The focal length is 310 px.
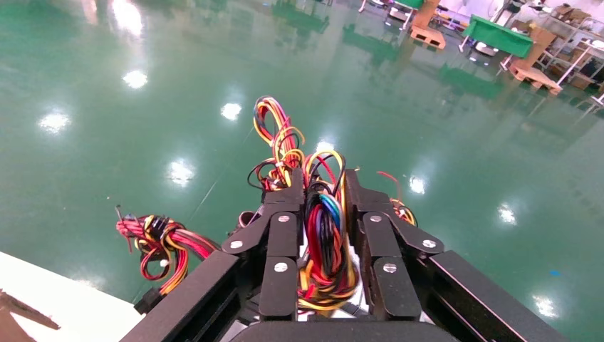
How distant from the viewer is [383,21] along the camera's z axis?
496.2 centimetres

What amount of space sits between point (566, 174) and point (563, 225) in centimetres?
91.7

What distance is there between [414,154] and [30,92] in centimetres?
246.6

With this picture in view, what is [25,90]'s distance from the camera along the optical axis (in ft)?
5.63

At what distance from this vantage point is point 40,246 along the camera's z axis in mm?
1170

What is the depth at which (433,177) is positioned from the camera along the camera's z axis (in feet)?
7.28

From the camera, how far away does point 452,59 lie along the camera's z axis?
4469 mm

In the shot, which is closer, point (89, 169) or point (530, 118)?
point (89, 169)

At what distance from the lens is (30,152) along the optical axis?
1445 mm

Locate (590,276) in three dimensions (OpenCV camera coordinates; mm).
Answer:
(1760, 628, 1891)

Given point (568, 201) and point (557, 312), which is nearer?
point (557, 312)

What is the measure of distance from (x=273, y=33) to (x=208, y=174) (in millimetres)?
2246

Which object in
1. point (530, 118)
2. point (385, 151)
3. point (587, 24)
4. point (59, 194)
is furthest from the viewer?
point (587, 24)

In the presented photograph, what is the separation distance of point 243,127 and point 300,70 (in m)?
1.15

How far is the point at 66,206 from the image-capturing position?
1.30 metres

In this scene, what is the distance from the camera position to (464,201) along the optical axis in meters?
2.11

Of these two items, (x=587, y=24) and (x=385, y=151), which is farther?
(x=587, y=24)

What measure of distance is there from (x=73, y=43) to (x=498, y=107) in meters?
4.18

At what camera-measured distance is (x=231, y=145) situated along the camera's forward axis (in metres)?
1.84

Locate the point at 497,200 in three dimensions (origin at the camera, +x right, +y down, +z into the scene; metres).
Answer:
(1.394, 0.188, 2.223)

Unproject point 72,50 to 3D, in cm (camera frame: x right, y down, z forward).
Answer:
(-157.8, -84.7, 209.4)

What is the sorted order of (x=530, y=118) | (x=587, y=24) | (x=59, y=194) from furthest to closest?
(x=587, y=24)
(x=530, y=118)
(x=59, y=194)

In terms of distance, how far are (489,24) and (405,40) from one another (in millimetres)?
1672
